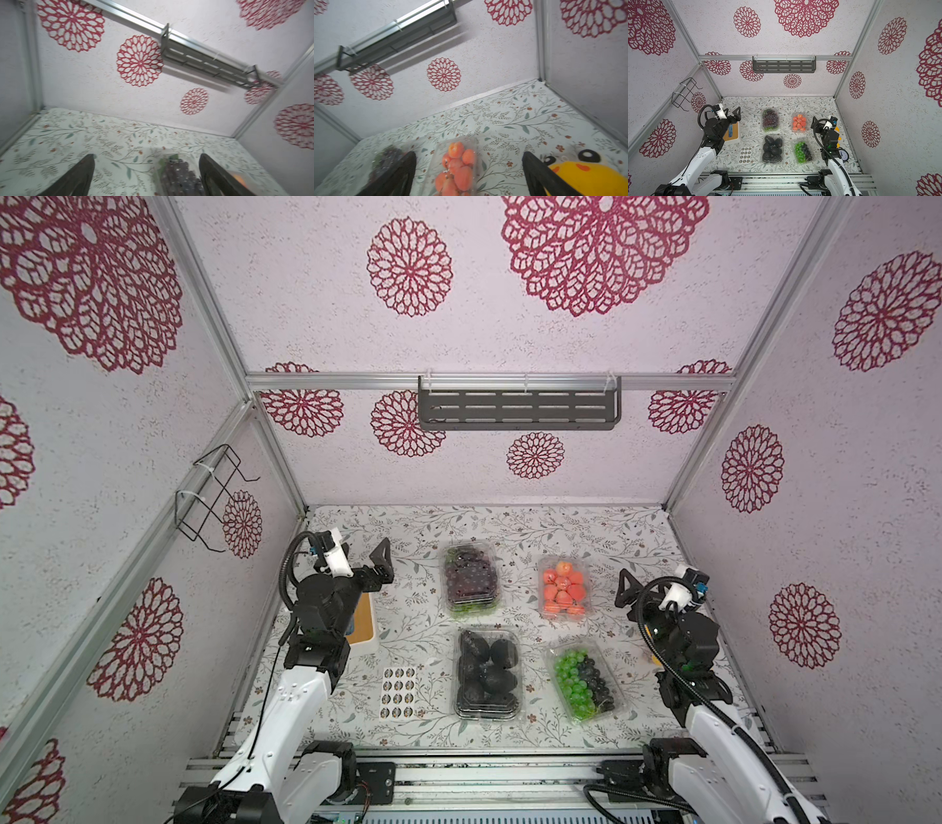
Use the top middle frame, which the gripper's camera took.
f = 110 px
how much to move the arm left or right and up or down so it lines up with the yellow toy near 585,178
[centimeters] 17.0 cm right; 8.5 cm down.
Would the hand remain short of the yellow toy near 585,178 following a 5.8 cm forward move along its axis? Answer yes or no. No.
